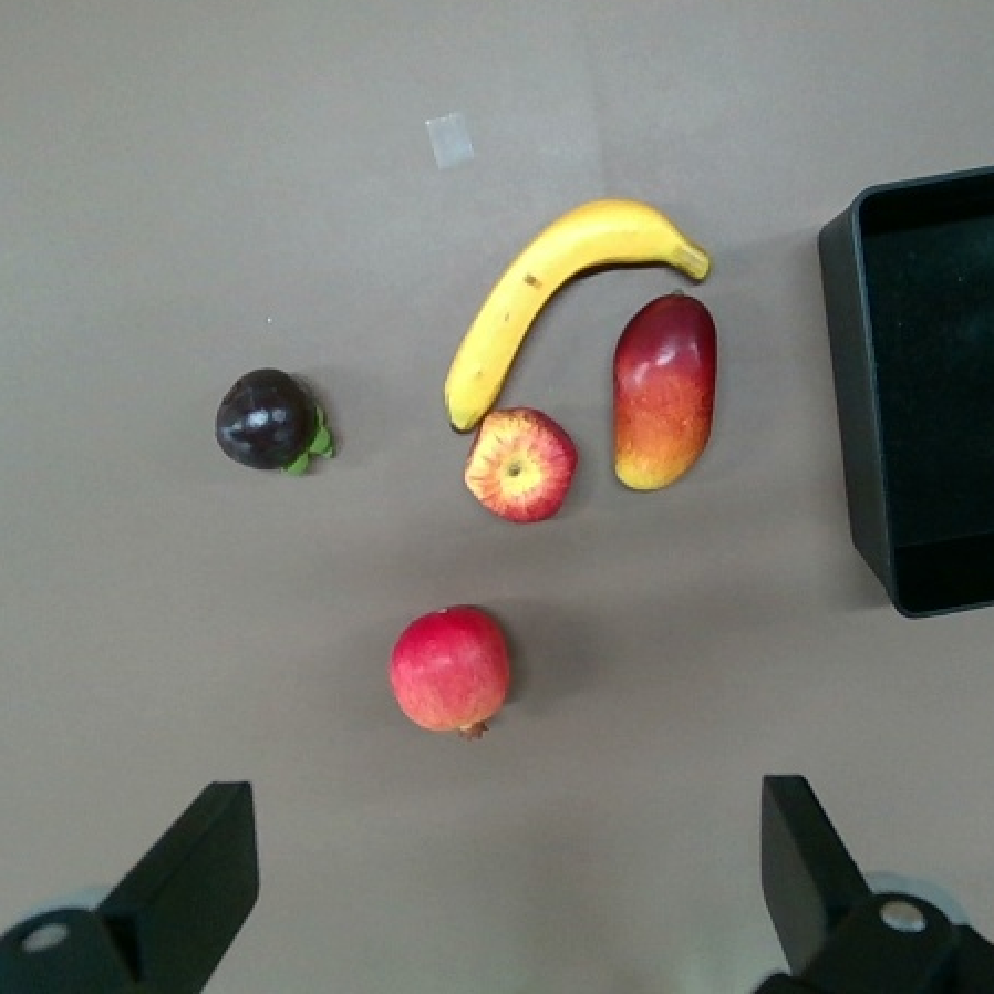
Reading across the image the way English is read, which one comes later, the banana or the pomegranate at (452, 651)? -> The banana
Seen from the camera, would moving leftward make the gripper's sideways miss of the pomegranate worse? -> No
